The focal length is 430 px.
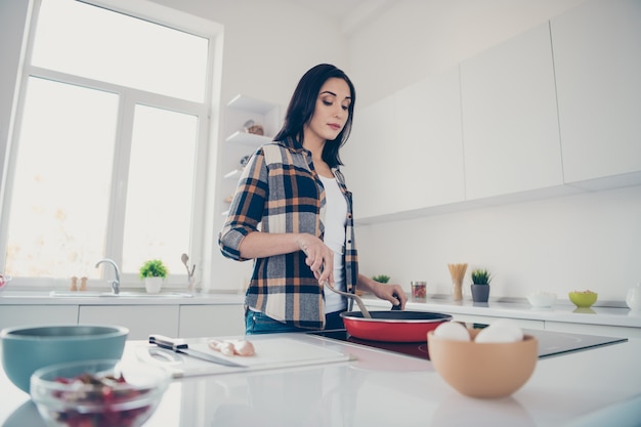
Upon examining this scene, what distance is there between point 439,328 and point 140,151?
3030 millimetres

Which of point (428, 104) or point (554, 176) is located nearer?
point (554, 176)

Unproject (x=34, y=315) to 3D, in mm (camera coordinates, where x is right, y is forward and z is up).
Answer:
(-1350, 2012, -483)

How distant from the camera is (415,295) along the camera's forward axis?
2.77m

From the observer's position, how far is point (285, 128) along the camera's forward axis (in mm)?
1389

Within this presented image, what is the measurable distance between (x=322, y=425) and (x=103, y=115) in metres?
3.16

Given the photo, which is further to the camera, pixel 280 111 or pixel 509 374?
pixel 280 111

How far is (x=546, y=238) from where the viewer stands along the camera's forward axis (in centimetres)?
233

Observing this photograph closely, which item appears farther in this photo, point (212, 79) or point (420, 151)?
point (212, 79)

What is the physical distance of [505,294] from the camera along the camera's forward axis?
2.48m

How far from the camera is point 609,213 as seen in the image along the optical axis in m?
2.08

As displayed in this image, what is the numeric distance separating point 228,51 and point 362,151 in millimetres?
1342

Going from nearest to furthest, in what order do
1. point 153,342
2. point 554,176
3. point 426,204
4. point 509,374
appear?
point 509,374
point 153,342
point 554,176
point 426,204

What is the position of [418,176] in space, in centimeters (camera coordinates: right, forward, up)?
(62, 269, 23)

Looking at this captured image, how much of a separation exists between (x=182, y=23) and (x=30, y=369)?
3.41m

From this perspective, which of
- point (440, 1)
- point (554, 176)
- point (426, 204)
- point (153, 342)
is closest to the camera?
point (153, 342)

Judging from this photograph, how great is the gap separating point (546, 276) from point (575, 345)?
162 centimetres

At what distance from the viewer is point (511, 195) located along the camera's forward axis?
7.30 ft

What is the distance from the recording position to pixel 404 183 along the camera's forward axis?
9.12ft

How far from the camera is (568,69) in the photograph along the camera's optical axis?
1.97 m

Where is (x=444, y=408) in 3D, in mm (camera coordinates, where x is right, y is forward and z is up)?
(135, 462, -211)

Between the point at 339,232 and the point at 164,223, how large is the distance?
2.19 m

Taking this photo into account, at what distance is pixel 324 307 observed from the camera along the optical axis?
47.5 inches
